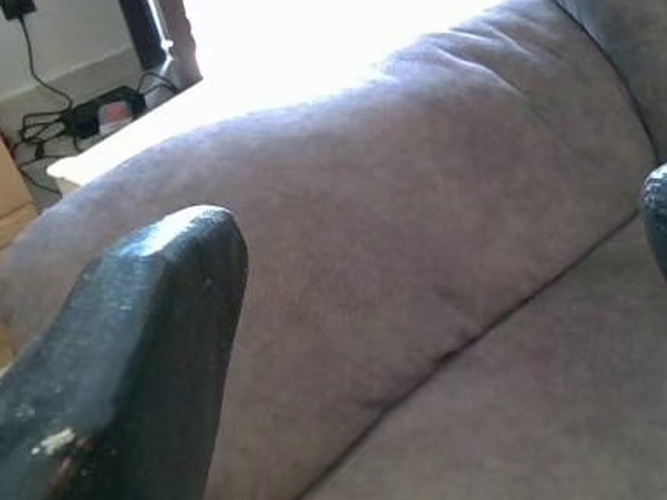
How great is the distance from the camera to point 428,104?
0.56 metres

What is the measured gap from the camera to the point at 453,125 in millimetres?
554

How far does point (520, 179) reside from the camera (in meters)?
0.55

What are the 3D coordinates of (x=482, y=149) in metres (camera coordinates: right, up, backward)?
(0.119, 0.081, -0.550)

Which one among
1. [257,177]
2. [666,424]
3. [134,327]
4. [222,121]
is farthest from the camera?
[222,121]

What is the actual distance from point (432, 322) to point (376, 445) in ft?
0.30

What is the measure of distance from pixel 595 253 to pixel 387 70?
240 millimetres

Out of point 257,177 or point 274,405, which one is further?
point 257,177

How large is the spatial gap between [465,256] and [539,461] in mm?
155

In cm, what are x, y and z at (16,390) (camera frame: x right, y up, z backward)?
(-2.7, -1.2, -6.3)

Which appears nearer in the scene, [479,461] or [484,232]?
[479,461]

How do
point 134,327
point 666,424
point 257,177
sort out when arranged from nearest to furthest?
point 134,327, point 666,424, point 257,177

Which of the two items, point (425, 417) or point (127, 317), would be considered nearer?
point (127, 317)

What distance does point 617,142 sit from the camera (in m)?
0.61

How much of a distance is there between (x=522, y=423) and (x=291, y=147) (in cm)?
25.3

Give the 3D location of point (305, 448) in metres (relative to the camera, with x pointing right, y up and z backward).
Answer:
(-0.017, -0.124, -0.441)

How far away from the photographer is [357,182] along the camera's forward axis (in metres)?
0.50

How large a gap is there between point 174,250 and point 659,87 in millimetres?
624

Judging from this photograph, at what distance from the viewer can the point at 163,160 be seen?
0.52m

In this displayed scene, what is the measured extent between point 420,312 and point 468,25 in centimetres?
33.4

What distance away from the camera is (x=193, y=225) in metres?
0.09

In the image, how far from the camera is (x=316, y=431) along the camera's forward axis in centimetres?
44.5

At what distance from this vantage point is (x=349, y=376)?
17.93 inches
